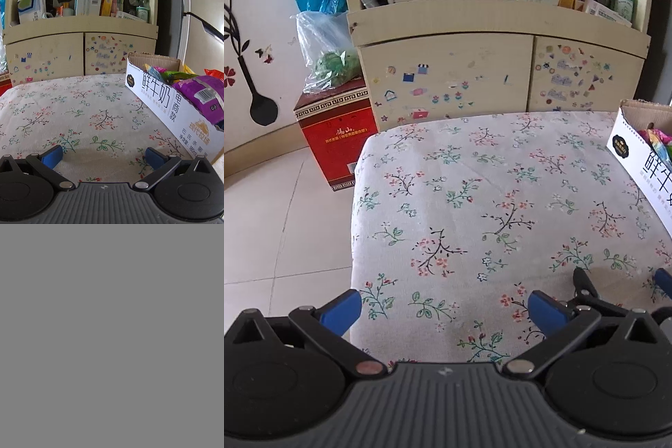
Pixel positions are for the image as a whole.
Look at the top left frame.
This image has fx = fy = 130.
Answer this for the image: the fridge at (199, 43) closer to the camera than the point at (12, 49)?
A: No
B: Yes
A
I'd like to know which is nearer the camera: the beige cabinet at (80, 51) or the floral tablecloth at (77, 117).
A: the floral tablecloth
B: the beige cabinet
A
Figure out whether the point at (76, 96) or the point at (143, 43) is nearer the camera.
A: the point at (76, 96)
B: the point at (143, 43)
A
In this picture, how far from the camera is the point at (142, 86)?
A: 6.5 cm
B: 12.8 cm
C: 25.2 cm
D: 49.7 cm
C
